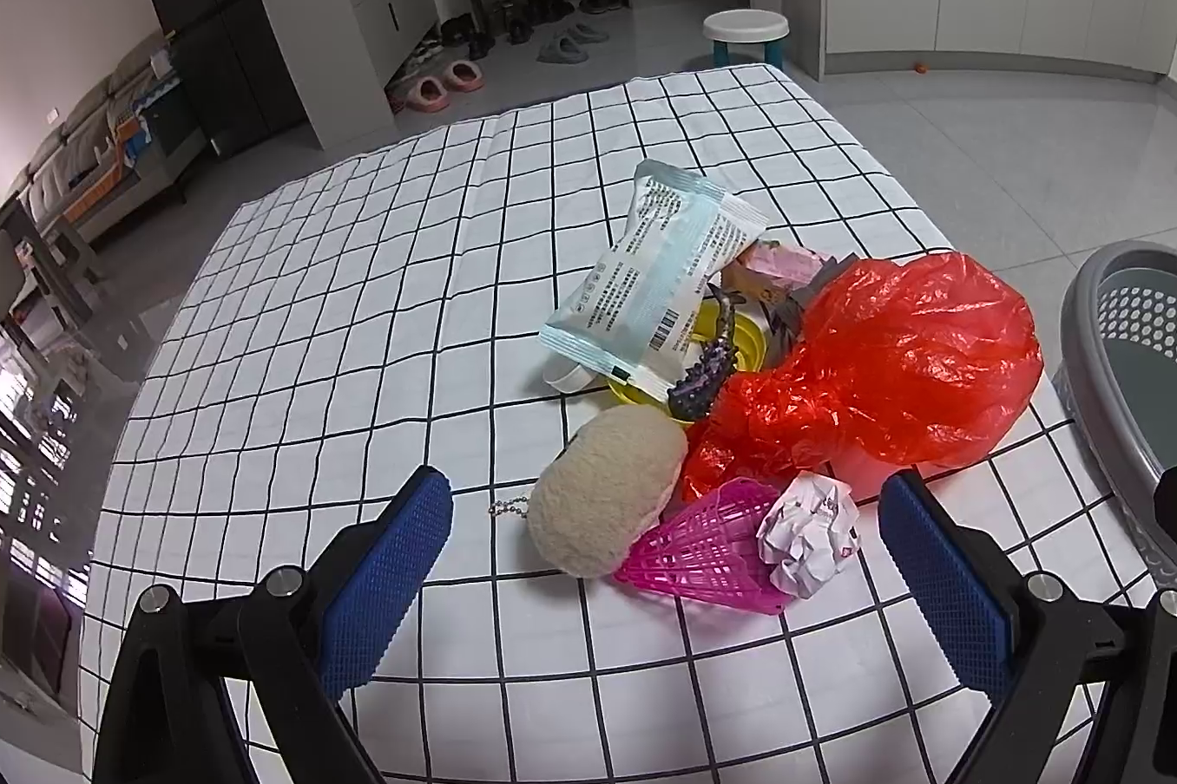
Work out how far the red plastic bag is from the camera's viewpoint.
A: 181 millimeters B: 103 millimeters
A
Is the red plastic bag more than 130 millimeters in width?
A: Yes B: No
B
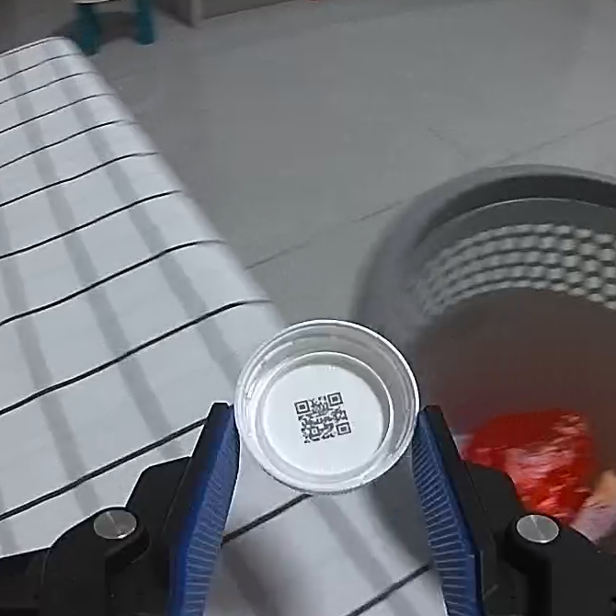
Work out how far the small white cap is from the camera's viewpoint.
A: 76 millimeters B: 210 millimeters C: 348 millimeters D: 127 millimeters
D
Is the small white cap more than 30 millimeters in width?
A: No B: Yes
B
